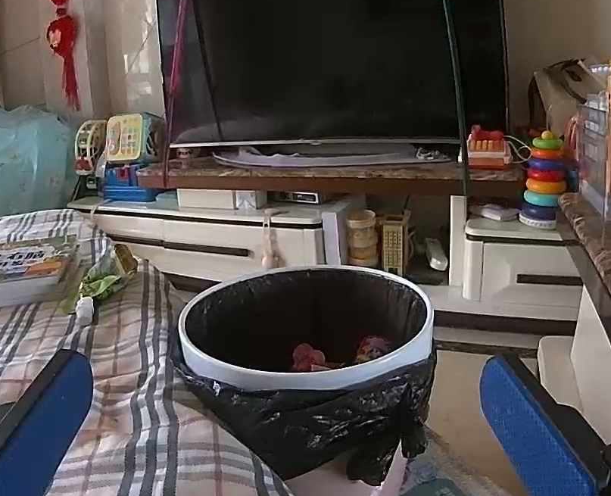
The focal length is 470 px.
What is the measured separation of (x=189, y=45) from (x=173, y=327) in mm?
1373

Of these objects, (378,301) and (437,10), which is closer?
(378,301)

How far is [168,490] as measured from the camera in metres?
0.215

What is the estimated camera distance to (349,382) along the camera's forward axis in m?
0.271

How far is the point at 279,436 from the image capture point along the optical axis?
26.3cm

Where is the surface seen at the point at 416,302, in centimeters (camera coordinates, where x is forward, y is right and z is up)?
(37.2, 9.1, -4.5)

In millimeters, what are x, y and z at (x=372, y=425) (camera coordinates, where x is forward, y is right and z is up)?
(274, 42, -110)

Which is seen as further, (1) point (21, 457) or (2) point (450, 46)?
(2) point (450, 46)

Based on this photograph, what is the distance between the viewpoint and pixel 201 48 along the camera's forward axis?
1.481 metres

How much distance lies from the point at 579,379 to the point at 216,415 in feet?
2.512

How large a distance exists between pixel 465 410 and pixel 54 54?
2.204 metres

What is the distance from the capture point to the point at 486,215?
1.178 m

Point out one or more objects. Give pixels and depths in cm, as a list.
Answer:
- small white tube (84, 310): 40.3 cm
- black liner (308, 327): 45.7 cm

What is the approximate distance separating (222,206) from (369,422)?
1267 millimetres

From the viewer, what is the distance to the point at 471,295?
1174 millimetres

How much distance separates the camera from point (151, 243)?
1.589 m

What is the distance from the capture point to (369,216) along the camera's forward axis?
1.305 metres

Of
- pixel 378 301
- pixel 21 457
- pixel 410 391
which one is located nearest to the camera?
pixel 21 457
